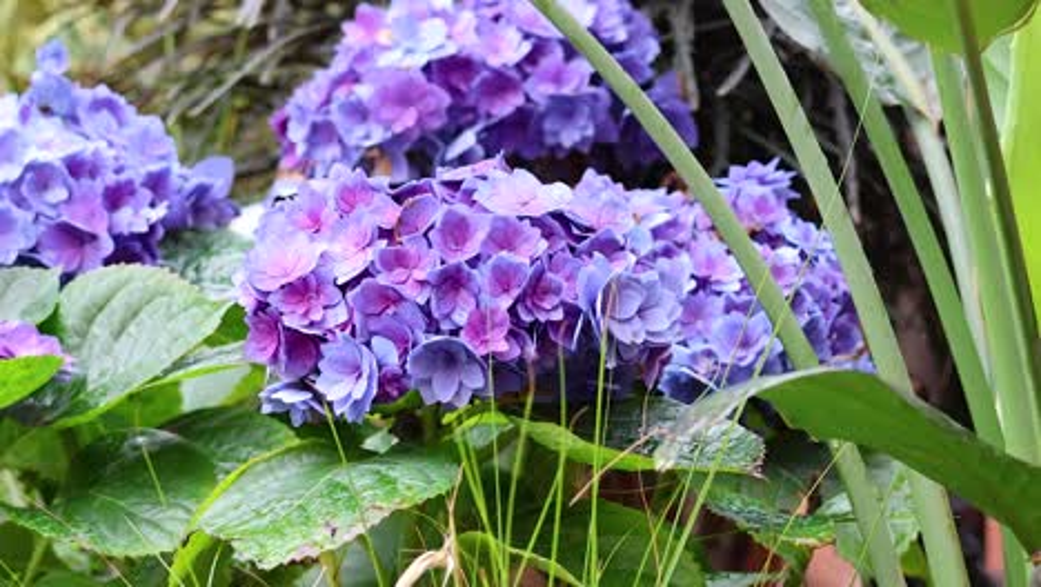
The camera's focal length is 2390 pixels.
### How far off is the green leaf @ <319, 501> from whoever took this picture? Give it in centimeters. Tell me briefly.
In this image, the depth of the green leaf @ <319, 501> is roughly 100.0 cm.

